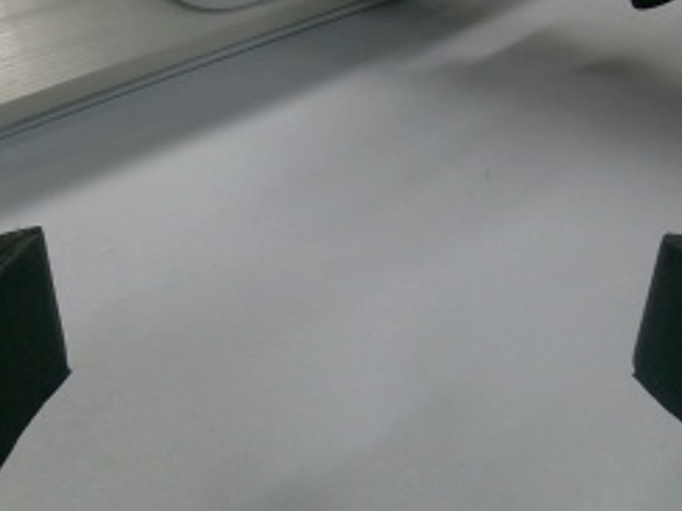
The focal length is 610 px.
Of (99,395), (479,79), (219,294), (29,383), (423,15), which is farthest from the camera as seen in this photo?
(423,15)

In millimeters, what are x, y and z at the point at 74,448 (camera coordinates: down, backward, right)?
(49, -148, -67)

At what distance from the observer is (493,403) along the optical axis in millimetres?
168

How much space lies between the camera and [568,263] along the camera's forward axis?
20.7 centimetres

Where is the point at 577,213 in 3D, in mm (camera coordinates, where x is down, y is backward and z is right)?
(-15, -225, 85)

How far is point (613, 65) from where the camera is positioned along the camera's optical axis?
0.305 metres

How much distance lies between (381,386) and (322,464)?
28 millimetres

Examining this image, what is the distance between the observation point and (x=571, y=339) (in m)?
0.185

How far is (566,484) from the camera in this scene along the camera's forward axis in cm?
15.3

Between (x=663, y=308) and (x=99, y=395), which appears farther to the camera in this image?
(x=99, y=395)

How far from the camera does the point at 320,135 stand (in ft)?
0.811

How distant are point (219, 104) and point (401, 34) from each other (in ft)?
0.356

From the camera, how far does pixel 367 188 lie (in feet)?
0.743

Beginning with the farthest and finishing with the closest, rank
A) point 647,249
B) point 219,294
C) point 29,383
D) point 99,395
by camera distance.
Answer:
1. point 647,249
2. point 219,294
3. point 99,395
4. point 29,383

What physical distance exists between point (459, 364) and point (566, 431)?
0.032 meters

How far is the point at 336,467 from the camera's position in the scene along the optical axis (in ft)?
0.495

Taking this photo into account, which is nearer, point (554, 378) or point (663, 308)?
point (663, 308)

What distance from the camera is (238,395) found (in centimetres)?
16.3

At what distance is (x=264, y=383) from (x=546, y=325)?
8.8 centimetres

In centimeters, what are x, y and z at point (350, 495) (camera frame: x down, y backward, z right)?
(5.8, -14.6, 0.2)

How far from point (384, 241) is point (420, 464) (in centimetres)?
8.0

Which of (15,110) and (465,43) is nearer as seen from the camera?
(15,110)

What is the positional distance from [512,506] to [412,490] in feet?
0.080
